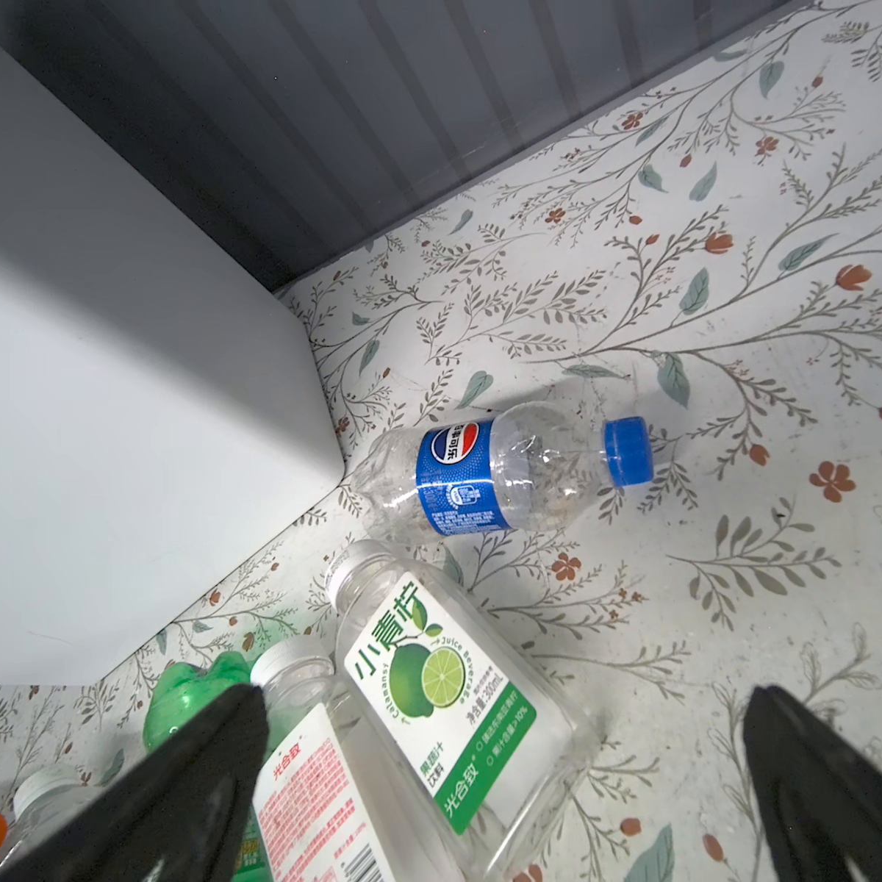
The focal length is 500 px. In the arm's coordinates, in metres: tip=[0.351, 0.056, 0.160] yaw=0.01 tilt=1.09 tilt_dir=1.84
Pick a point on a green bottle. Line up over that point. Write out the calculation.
Green bottle: pixel (185, 687)
Spot straight below the gripper: (653, 739)
Gap right in the picture ≈ -0.237 m
Gap up in the picture ≈ 0.027 m
Picture right, in the arm's axes = (cos(yaw), sin(yaw)) = (cos(0.01), sin(0.01)) = (1.000, 0.010)
Picture up, in the arm's axes = (-sin(yaw), cos(yaw)) = (-0.010, 1.000)
Move = gap right × picture right + gap up × picture up = -0.237 × (1.000, 0.010) + 0.027 × (-0.010, 1.000) = (-0.237, 0.025) m
Target = tip + move = (0.351, 0.056) + (-0.237, 0.025) = (0.114, 0.081) m
Length of the move = √((-0.237)² + 0.025²) = 0.238 m
Already lined up (within 0.02 m)? 0.238 ≥ 0.02, so no
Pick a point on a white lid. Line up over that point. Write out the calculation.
White lid: pixel (58, 776)
Spot straight below the gripper: (653, 739)
Gap right in the picture ≈ -0.360 m
Gap up in the picture ≈ -0.011 m
Picture right, in the arm's axes = (cos(yaw), sin(yaw)) = (cos(0.01), sin(0.01)) = (1.000, 0.010)
Picture up, in the arm's axes = (-sin(yaw), cos(yaw)) = (-0.010, 1.000)
Move = gap right × picture right + gap up × picture up = -0.360 × (1.000, 0.010) + (-0.011) × (-0.010, 1.000) = (-0.360, -0.015) m
Target = tip + move = (0.351, 0.056) + (-0.360, -0.015) = (-0.009, 0.041) m
Length of the move = √((-0.360)² + (-0.015)²) = 0.360 m
Already lined up (within 0.02 m)? 0.360 ≥ 0.02, so no
